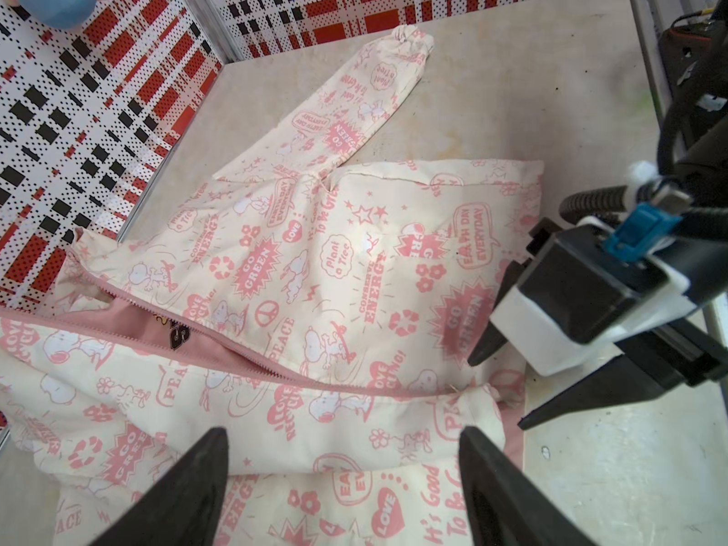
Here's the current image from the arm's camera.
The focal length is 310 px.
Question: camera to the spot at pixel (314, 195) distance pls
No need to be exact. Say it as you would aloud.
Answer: three hundred eighty-two millimetres

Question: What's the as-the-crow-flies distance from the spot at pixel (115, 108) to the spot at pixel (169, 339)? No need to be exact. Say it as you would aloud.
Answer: four hundred twenty-nine millimetres

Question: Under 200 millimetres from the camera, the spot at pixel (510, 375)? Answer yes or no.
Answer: no

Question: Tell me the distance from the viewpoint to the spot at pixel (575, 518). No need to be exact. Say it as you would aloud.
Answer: two hundred twenty-two millimetres

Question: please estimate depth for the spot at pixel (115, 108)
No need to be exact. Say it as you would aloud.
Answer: five hundred nine millimetres

